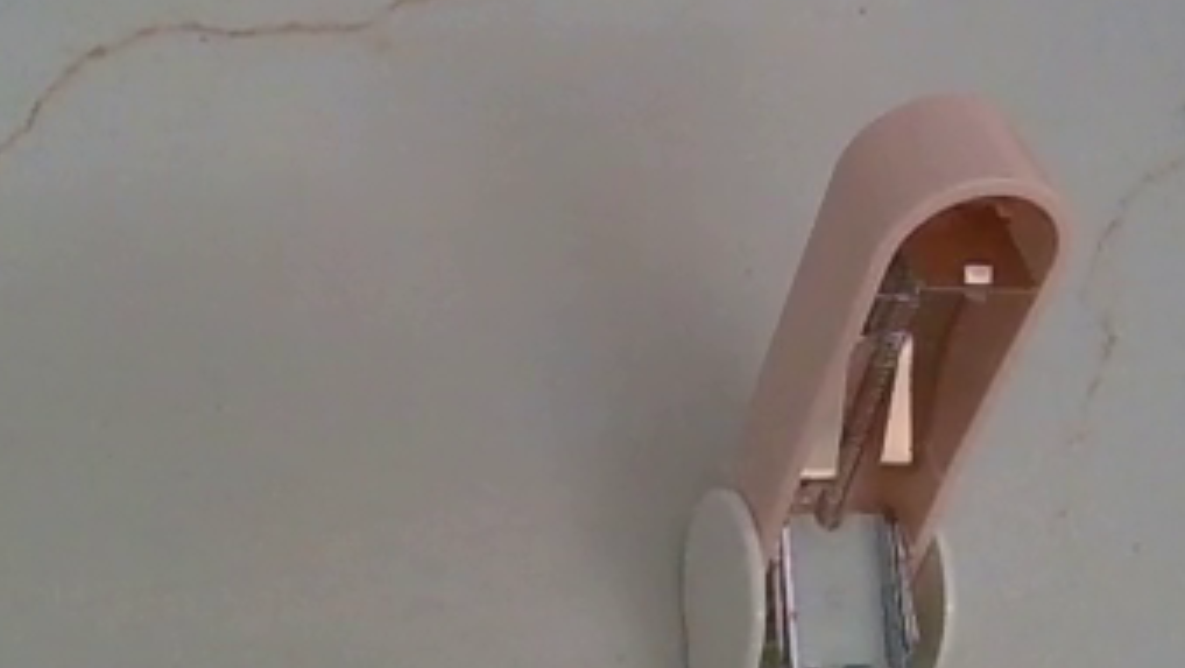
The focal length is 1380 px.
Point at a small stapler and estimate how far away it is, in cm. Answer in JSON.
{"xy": [812, 557], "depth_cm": 16.6}
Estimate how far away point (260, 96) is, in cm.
19.6
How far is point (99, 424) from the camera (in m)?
0.172
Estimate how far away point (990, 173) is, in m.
0.133
